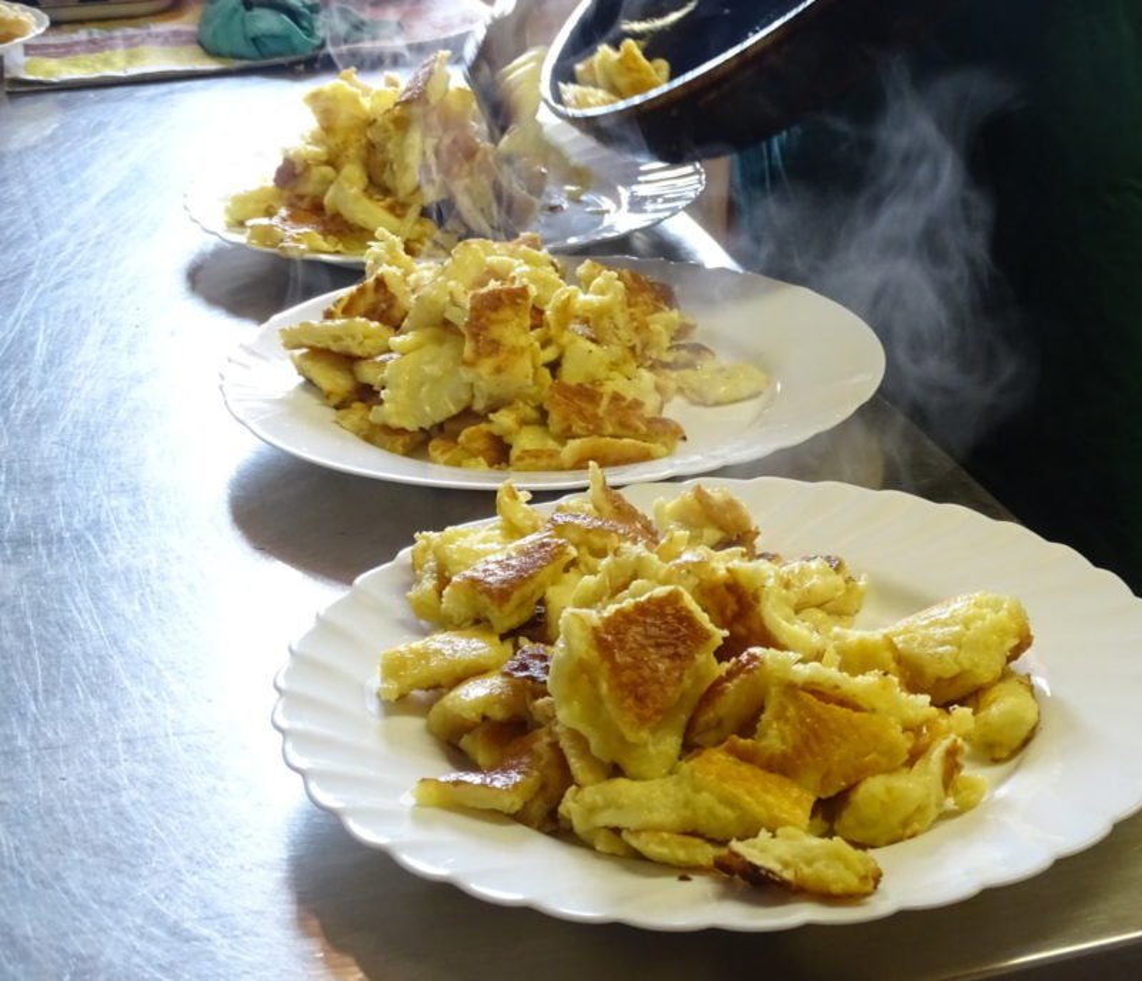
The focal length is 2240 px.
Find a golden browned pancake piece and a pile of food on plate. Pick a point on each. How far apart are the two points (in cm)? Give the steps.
Golden browned pancake piece: pixel (634, 677), depth ≈ 61.0 cm
Pile of food on plate: pixel (700, 690), depth ≈ 62.2 cm
Gap in the image plane ≈ 1.9 cm
Depth gap = 62.2 − 61.0 = 1.2 cm
Total distance = √(gap in the image plane² + depth gap²) = √(1.9² + 1.2²) = 2.2 cm
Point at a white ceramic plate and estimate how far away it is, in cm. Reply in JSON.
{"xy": [718, 436], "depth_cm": 84.6}
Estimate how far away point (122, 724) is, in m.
0.697
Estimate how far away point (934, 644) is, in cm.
65.7
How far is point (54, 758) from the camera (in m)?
0.684
